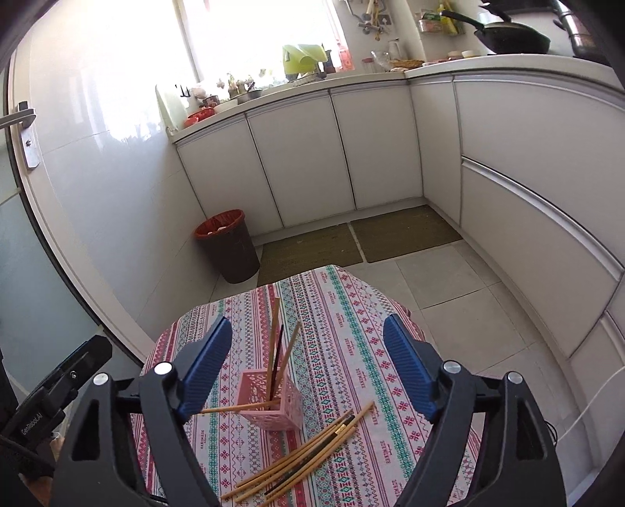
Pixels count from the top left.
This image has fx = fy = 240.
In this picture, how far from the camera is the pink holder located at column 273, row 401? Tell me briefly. The depth is 32.1 cm.
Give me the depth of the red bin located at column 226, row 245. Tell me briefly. 104.4 cm.
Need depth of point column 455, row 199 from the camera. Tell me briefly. Roughly 89.6 cm.
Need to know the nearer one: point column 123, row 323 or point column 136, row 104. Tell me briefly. Point column 123, row 323 is closest.
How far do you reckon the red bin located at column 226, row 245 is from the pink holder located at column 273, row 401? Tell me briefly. Around 83.5 cm, point to point.
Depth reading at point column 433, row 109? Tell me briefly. 78.2 cm.
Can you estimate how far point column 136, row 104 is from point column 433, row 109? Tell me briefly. Somewhere around 129.2 cm.
